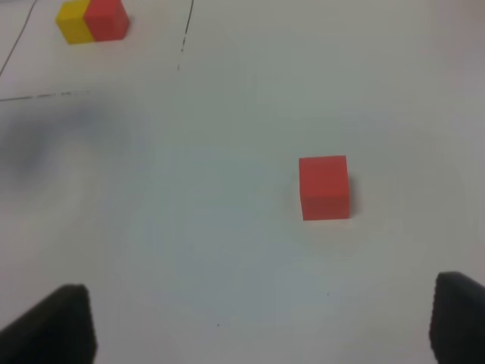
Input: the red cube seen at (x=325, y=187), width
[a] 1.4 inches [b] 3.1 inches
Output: a
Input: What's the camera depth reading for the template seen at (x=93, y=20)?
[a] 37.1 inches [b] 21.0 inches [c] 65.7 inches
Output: b
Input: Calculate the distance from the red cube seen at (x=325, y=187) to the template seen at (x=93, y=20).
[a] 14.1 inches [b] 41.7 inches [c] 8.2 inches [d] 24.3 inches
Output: a
